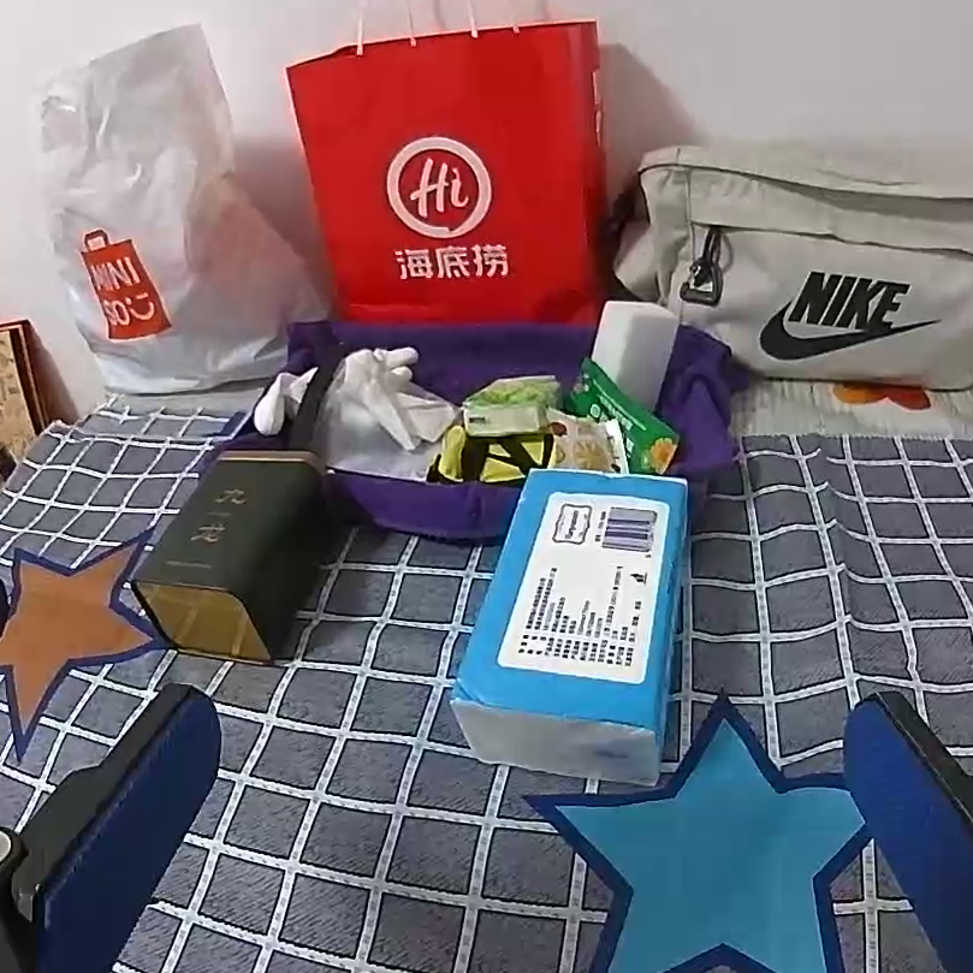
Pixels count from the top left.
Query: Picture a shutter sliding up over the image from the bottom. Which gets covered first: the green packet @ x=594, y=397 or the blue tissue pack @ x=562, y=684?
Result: The blue tissue pack
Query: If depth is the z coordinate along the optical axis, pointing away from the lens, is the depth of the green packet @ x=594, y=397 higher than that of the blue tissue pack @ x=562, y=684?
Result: Yes
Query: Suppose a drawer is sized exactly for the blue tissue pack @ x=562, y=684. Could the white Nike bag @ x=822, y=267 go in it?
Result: No
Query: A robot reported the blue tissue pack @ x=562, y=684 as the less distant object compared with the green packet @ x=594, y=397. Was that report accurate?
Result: Yes
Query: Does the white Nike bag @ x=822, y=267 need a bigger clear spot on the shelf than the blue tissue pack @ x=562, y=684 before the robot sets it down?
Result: Yes
